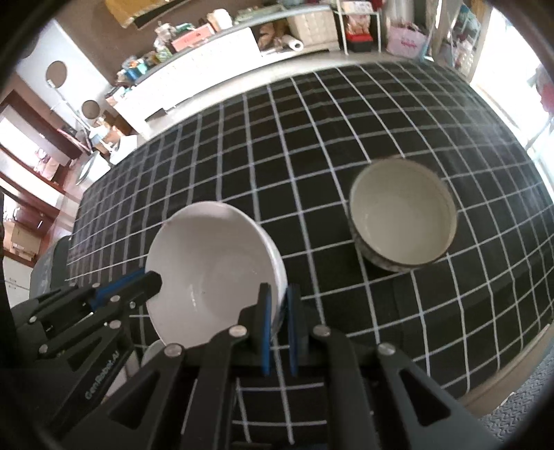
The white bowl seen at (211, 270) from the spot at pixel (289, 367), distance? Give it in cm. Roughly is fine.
14 centimeters.

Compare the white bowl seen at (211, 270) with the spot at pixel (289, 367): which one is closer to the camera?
The white bowl seen at (211, 270).

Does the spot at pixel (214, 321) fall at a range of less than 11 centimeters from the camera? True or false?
False.

